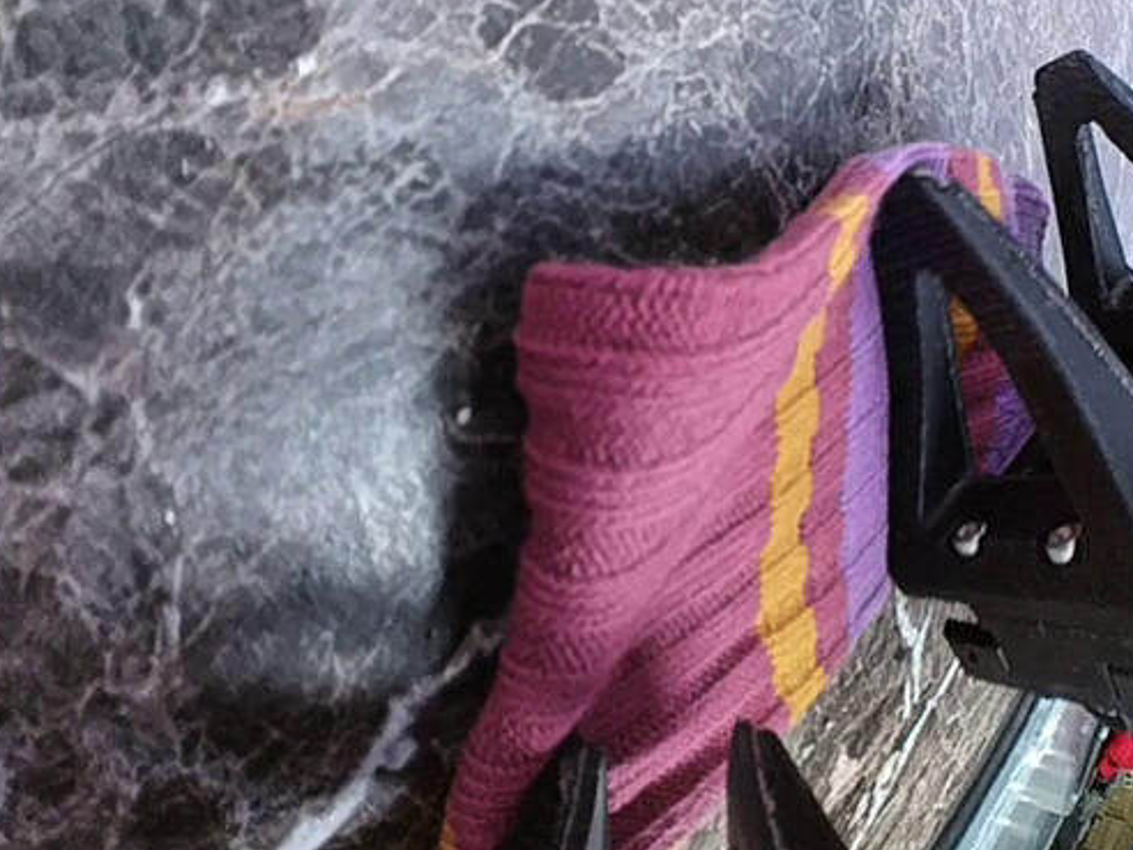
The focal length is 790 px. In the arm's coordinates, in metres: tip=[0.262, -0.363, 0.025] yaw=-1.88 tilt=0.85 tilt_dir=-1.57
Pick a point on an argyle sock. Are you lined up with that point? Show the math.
Argyle sock: pixel (705, 563)
Where the gripper would land if lowered straight down: (643, 745)
Error right in the picture ≈ 0.013 m
Error up in the picture ≈ 0.022 m
Picture right, in the arm's axes = (cos(yaw), sin(yaw)) = (cos(-1.88), sin(-1.88)) = (-0.304, -0.953)
Picture up, in the arm's axes = (-sin(yaw), cos(yaw)) = (0.953, -0.304)
Move = error right × picture right + error up × picture up = 0.013 × (-0.304, -0.953) + 0.022 × (0.953, -0.304) = (0.017, -0.019) m
New position = tip + move = (0.262, -0.363) + (0.017, -0.019) = (0.279, -0.382) m
Length of the move = √(0.017² + (-0.019)²) = 0.025 m
Lined up (within 0.02 m)? 0.025 ≥ 0.02, so no
